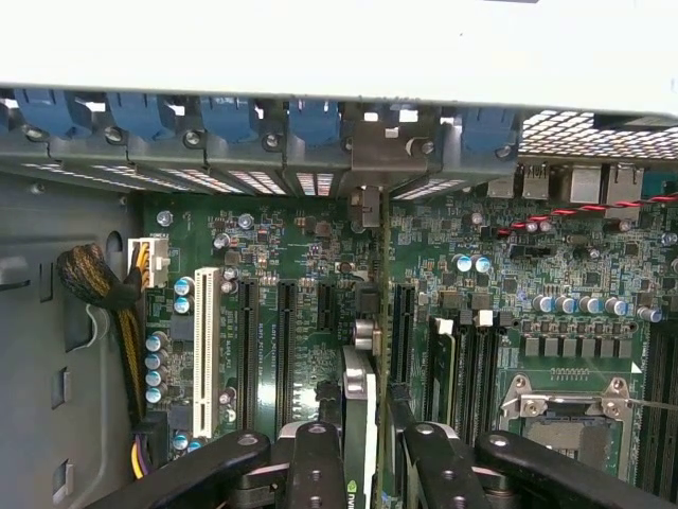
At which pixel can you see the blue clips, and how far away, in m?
(228, 116), 0.096 m

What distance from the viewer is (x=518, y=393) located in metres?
0.230

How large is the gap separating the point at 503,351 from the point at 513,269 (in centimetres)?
4.5

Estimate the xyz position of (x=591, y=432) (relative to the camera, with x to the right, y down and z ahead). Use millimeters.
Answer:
(143, 97, 232)

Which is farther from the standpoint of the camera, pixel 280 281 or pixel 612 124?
pixel 280 281

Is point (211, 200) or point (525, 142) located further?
point (211, 200)

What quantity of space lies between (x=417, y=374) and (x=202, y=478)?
0.532 ft

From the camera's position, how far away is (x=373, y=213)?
0.159 m

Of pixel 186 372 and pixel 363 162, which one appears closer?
pixel 363 162

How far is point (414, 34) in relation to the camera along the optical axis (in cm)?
6.8

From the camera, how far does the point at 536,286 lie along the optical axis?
0.227 m

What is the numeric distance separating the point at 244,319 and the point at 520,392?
0.514 feet

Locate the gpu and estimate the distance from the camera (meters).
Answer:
[360, 415], 0.149 meters

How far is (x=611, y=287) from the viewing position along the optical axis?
229 millimetres

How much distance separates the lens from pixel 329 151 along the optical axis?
0.110 meters

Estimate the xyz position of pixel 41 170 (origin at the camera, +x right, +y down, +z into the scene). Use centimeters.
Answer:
(-9.1, -2.7, 12.7)

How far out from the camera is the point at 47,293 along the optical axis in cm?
15.3

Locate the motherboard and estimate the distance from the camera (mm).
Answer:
[593,266], 227 mm

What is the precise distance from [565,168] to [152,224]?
21.1 centimetres

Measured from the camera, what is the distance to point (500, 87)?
0.228ft
